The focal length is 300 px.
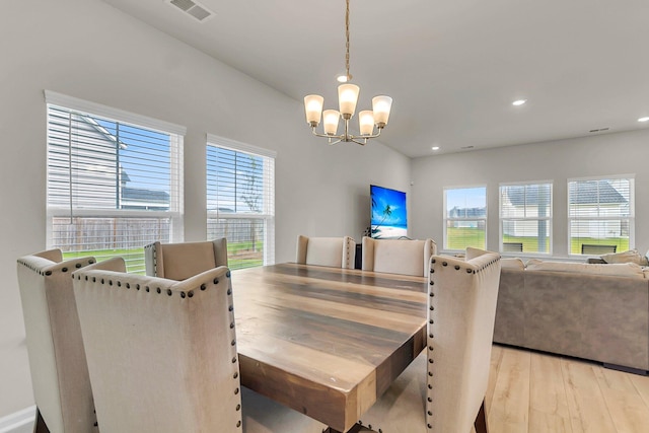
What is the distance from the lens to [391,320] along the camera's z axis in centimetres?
111

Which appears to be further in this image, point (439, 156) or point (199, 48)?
point (439, 156)

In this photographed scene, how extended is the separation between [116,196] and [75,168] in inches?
11.3

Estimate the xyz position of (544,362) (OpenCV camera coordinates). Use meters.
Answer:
(1.77, 1.18, 2.44)

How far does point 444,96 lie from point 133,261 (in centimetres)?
370

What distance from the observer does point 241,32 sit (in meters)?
2.43

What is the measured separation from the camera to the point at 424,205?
22.9ft

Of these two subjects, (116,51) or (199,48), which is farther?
(199,48)

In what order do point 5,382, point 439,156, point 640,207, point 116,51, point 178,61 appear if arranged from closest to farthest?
point 5,382
point 116,51
point 178,61
point 640,207
point 439,156

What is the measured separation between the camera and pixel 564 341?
96.7 inches

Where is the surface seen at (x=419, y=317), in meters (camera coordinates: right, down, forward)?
(0.36, 0.38, 1.14)

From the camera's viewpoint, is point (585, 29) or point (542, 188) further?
point (542, 188)

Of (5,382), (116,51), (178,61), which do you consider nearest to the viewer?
(5,382)

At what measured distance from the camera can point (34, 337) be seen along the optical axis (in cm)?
96

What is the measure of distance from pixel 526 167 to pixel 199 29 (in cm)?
604

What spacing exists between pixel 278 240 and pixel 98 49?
221 centimetres

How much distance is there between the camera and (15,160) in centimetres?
172

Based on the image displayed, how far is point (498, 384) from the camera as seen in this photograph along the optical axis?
6.92 feet

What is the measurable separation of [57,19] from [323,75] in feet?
6.83

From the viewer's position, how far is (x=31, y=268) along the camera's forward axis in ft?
2.99

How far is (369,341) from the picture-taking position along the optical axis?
3.06 ft

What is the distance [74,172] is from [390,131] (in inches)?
169

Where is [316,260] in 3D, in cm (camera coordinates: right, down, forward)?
(-6, 36, 252)
